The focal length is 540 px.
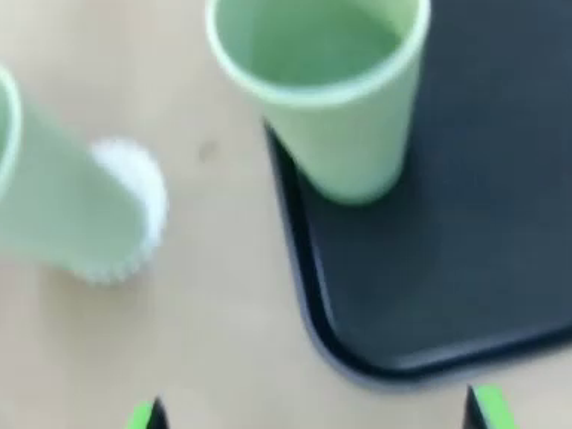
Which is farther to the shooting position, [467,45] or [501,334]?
[467,45]

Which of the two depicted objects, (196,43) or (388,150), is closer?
(388,150)

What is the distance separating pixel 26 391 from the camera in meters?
0.361

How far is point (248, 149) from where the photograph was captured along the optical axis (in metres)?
0.369

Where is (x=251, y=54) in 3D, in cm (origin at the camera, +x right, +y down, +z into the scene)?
(-1.6, -7.5, 24.6)

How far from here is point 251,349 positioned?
0.336m

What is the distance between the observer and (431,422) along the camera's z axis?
0.993 feet

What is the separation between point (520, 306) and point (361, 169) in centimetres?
13.3

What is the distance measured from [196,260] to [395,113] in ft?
0.605

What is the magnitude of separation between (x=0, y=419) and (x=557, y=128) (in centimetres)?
45.8

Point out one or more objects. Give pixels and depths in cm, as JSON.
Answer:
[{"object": "coaster cup", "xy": [11, 178], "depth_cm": 21.5}, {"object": "tray cup", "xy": [321, 51], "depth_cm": 29.2}]

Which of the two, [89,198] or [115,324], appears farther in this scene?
[115,324]

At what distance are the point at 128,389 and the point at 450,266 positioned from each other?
0.745ft

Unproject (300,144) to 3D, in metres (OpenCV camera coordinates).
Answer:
(0.007, -0.032, 0.244)

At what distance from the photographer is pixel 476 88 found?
34.3cm

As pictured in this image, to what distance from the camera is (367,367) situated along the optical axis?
0.314 metres

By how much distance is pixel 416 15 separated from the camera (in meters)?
0.200

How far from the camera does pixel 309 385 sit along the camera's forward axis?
1.059 ft
